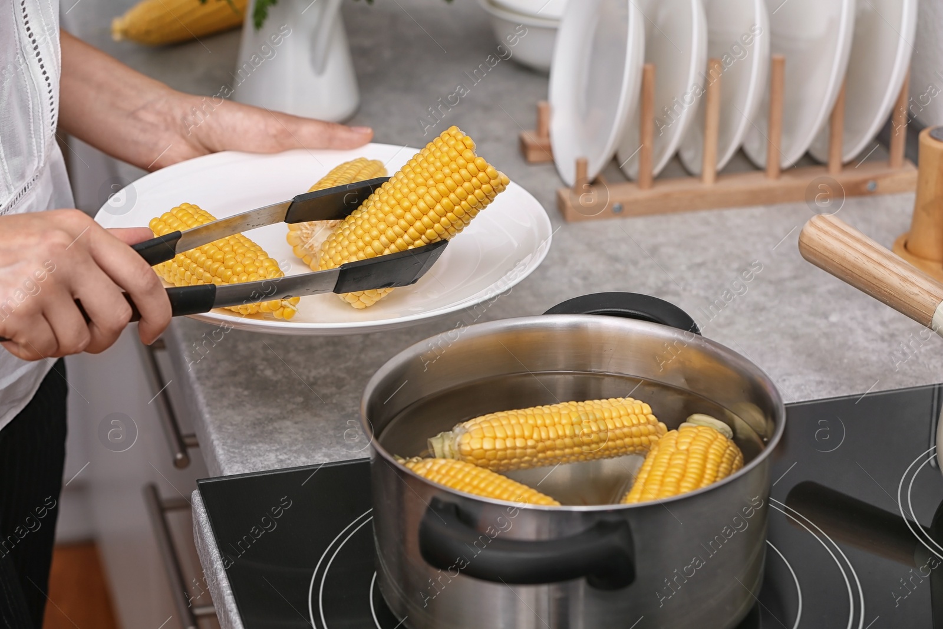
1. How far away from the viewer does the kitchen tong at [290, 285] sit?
The camera is 32.0 inches from the kitchen tong at [290, 285].
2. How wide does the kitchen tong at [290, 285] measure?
I'd say 2.3 inches.
